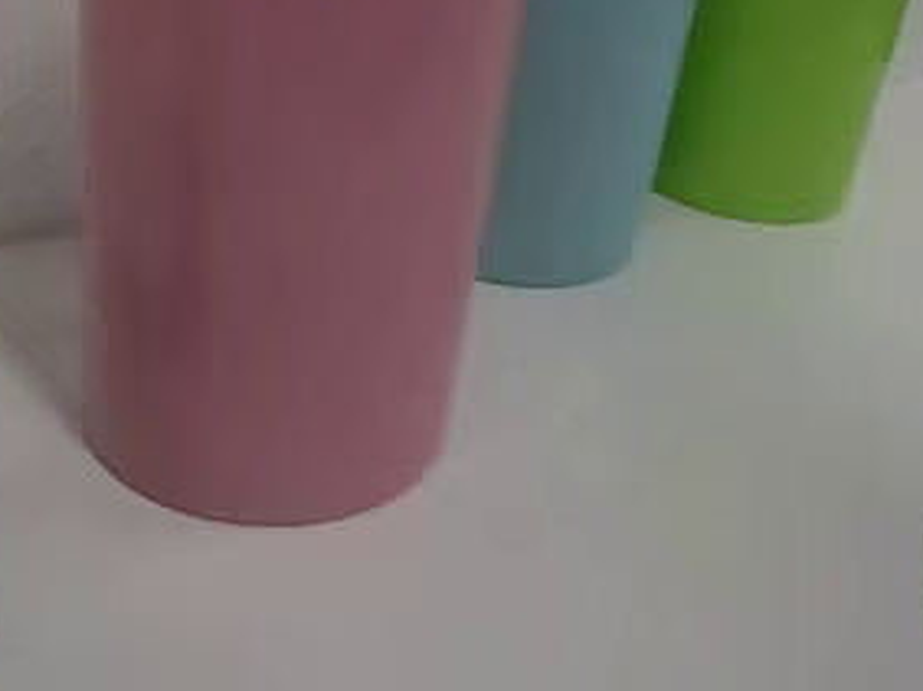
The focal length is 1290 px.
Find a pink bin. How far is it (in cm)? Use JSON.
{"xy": [286, 181], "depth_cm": 42.0}
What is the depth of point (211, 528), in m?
0.478
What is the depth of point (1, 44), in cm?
59.7
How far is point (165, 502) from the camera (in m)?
0.483
